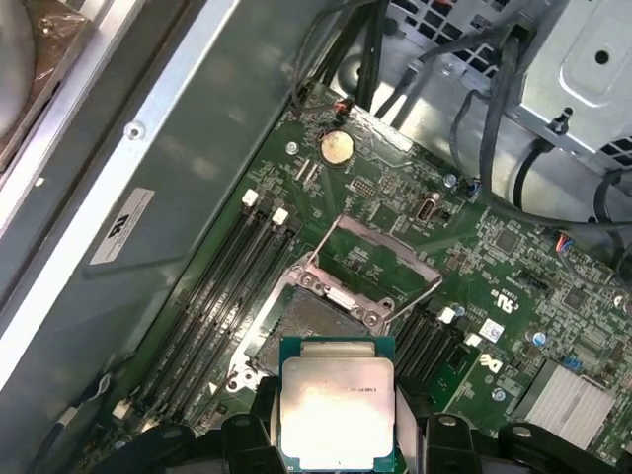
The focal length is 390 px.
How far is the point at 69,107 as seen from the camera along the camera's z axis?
0.267m

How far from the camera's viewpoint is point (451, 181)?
9.71 inches

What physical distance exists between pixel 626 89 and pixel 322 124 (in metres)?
0.151

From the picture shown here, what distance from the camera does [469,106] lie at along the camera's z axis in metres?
0.256

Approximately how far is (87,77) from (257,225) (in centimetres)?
16.1

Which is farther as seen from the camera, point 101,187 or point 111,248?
point 111,248

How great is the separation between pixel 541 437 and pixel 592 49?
158 millimetres

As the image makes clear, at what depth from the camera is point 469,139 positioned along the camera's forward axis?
0.260 metres

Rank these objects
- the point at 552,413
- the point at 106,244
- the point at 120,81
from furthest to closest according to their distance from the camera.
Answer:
the point at 552,413, the point at 106,244, the point at 120,81

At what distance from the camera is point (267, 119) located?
22.9cm

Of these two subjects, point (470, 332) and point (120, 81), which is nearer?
point (120, 81)

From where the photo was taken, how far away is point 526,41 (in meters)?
0.181

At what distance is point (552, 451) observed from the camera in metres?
0.099

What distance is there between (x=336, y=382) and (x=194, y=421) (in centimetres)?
14.4

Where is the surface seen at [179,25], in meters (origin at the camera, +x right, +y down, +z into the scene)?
(-0.033, -0.053, 0.094)

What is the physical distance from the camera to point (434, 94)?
26.0 cm

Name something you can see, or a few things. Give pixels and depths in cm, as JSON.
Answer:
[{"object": "motherboard", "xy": [514, 257], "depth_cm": 25.0}]

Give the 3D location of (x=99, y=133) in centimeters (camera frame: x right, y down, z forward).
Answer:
(-5.2, -2.6, 9.4)
